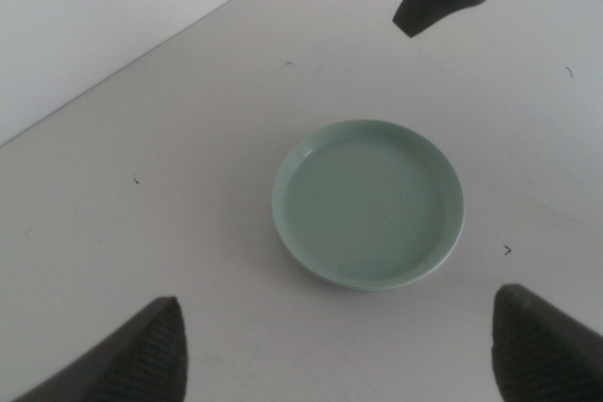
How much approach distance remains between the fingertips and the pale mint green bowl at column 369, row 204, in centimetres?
approx. 38.9 centimetres
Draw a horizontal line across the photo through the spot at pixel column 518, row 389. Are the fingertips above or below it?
above
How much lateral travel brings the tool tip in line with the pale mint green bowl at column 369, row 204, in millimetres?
right 42 millimetres
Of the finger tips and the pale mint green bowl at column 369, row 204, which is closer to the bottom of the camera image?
the finger tips
